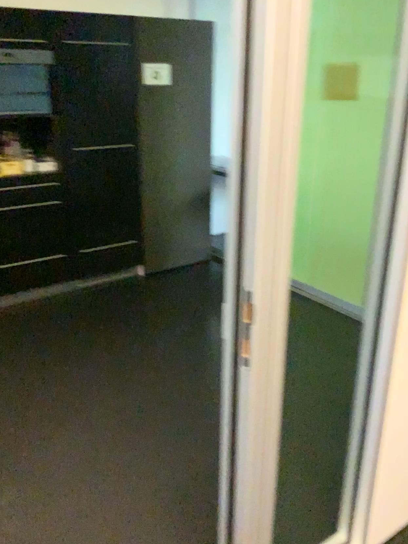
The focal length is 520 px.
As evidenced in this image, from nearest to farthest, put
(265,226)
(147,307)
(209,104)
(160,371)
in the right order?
(265,226) < (160,371) < (147,307) < (209,104)

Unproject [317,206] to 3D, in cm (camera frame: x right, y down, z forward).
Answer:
(80, -46, 365)

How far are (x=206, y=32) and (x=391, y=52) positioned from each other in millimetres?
1490

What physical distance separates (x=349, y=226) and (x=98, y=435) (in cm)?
211

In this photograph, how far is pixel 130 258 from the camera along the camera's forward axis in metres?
3.96

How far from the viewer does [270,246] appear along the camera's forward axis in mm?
1045

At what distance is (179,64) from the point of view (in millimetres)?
3707

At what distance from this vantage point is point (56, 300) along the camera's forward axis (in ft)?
12.0

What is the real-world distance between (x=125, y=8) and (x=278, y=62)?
3502 millimetres

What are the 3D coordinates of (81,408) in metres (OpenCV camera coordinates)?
(-0.59, 0.66, 2.54)

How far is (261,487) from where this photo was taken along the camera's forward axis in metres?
1.25

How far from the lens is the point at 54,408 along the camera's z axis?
2.53 metres

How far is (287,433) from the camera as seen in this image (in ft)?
7.76

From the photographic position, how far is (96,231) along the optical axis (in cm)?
374

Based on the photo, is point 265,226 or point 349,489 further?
point 349,489

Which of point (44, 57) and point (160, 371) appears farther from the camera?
point (44, 57)

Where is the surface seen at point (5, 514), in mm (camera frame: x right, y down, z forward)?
(-731, 891, 1939)

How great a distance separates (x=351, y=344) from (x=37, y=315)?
2025 mm

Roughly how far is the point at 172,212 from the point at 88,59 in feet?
4.15

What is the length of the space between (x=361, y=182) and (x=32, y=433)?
2424 mm

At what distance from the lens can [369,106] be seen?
3154mm

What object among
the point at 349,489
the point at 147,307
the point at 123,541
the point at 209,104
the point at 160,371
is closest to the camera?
the point at 349,489
